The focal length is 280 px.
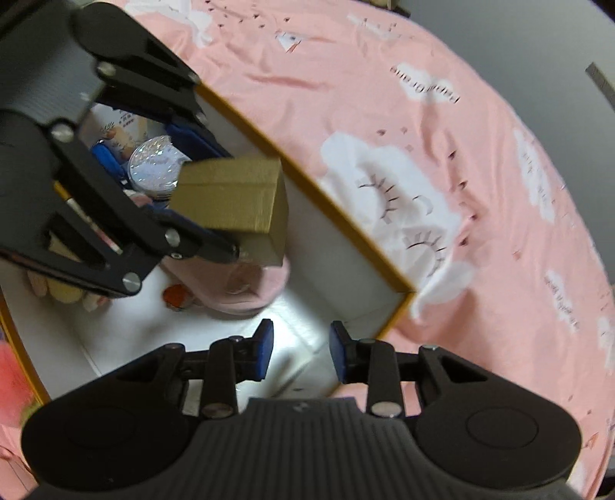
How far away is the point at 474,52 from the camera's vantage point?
1.030 metres

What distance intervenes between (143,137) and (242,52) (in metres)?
0.235

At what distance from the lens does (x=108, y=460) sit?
33 millimetres

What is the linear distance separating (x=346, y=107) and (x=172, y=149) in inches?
8.72

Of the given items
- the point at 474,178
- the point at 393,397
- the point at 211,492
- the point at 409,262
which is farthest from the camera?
the point at 474,178

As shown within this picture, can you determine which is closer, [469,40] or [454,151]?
[454,151]

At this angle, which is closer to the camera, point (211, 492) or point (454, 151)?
point (211, 492)

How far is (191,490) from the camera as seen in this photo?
3.2cm

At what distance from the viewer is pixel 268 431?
4.9 cm

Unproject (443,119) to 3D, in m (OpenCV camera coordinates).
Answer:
(0.236, -0.230, 0.403)

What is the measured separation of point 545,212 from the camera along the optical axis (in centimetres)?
45.0

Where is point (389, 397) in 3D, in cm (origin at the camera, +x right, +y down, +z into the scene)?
(2.1, 3.4, 6.1)

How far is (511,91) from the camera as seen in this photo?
1.025 metres

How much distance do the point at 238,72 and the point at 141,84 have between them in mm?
284

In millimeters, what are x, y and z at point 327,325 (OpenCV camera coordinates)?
(21, 61, 248)

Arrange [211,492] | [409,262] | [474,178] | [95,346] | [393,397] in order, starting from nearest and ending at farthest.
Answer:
[211,492], [393,397], [95,346], [409,262], [474,178]

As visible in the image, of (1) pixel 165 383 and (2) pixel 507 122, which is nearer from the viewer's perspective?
(1) pixel 165 383

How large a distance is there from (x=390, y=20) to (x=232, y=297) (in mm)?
963

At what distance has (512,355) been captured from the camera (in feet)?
0.637

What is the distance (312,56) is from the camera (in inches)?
15.07

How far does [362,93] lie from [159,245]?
1.307ft

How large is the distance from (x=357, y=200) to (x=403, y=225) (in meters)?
0.052

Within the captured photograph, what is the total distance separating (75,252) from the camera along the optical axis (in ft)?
0.268
